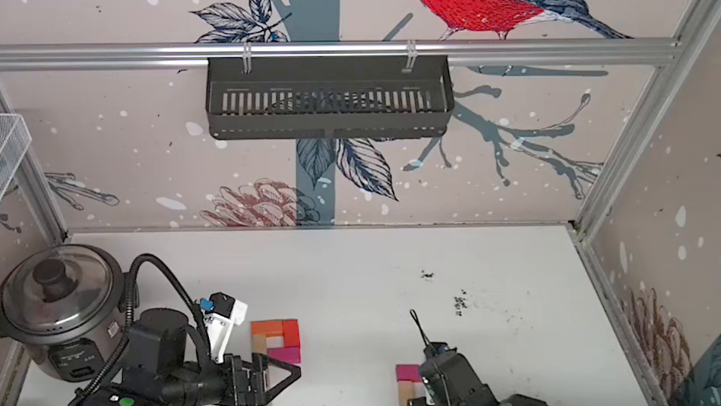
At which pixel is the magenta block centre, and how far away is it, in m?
(292, 356), 1.015 m
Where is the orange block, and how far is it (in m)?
(267, 328), 1.058 m
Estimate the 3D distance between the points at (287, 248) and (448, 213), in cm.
37.6
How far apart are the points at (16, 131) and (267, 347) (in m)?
0.566
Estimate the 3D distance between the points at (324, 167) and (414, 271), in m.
0.289
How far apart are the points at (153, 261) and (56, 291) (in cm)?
28.8
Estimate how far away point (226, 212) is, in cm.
125.7
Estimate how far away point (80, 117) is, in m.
1.072
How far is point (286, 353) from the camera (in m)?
1.020
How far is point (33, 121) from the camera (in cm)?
107.6
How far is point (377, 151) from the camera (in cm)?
114.6
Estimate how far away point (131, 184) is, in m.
1.195
